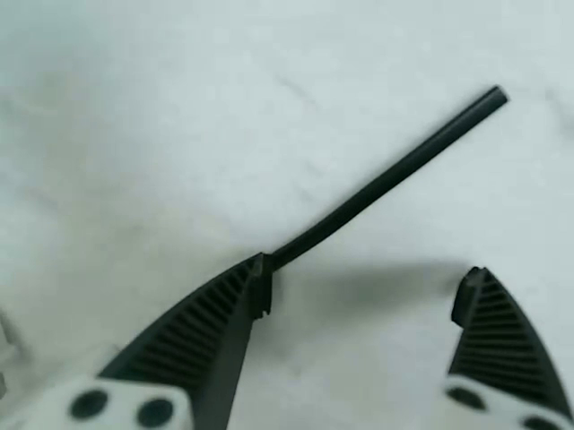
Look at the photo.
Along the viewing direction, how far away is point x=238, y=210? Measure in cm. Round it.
14 centimetres, roughly.
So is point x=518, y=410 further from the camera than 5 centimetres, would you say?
Yep
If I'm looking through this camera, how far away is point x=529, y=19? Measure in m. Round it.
Roughly 0.11 metres from the viewpoint.
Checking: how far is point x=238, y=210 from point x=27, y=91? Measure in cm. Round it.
They're about 7 centimetres apart.
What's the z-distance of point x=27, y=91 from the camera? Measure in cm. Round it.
12 centimetres or so.
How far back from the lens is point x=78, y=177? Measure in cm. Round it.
The depth is 13 centimetres.
